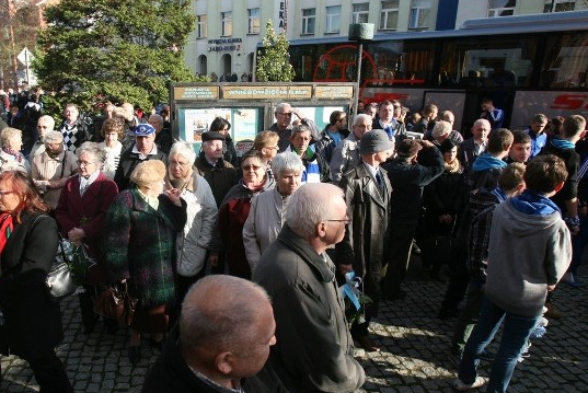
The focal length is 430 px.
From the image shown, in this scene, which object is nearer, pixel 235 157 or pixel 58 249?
pixel 58 249

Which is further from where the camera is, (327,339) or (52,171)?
(52,171)

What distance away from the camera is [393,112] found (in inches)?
327

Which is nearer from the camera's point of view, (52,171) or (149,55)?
(52,171)

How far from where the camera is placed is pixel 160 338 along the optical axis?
3.92m

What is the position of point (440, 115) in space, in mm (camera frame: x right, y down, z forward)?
(2532, -1433, 8265)

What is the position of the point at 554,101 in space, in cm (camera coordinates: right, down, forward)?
(620, -230, 1175)

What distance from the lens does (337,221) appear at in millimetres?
2304

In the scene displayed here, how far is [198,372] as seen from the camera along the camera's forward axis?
4.71 ft

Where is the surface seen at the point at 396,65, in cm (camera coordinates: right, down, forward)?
(315, -417, 1461)

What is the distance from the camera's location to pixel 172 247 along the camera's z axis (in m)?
3.65

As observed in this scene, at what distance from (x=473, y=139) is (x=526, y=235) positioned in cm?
347

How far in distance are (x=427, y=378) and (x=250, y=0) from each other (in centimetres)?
3434

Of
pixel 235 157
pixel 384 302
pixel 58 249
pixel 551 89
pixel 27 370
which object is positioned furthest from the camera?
pixel 551 89

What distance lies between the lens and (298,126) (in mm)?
5212

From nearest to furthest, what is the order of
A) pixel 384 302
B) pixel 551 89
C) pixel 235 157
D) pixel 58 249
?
1. pixel 58 249
2. pixel 384 302
3. pixel 235 157
4. pixel 551 89

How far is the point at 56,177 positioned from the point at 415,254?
5.12 meters

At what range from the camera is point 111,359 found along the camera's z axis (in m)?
3.83

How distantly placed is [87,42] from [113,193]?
33.5ft

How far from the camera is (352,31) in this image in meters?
10.4

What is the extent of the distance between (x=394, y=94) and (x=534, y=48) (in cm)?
387

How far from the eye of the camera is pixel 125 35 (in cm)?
1271

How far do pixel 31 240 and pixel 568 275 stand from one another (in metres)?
6.44
